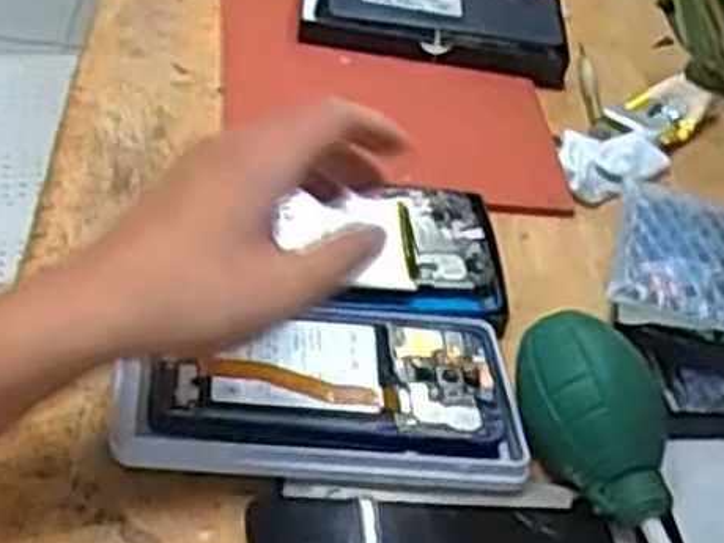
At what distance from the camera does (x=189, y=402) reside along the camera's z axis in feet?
1.665

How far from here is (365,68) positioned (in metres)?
0.726

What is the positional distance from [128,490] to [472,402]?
15.9cm

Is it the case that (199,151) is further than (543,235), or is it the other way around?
(543,235)

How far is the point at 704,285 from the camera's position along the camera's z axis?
1.857 ft

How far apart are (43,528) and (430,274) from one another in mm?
229

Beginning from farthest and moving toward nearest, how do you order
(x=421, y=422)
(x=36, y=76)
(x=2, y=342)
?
1. (x=36, y=76)
2. (x=421, y=422)
3. (x=2, y=342)

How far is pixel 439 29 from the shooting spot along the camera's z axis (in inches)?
29.66

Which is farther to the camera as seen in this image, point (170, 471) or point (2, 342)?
point (170, 471)

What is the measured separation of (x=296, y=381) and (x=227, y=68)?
0.825ft

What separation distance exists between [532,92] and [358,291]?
0.756 ft

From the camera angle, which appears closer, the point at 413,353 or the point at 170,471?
the point at 170,471

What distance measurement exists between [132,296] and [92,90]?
0.294m

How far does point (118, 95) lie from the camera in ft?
2.227

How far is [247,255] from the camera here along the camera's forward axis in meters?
0.433

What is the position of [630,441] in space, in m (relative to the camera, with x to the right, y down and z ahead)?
(0.113, 0.072, 0.504)

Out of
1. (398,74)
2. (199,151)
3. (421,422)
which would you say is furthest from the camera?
(398,74)

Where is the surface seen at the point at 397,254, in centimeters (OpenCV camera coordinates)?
(1.8, -0.9, 59.6)

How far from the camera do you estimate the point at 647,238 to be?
583mm

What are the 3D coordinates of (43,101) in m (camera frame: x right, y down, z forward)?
(-0.290, -0.154, 1.049)

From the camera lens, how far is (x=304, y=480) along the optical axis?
19.62 inches

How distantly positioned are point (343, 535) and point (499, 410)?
0.351ft

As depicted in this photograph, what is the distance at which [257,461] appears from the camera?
1.625ft
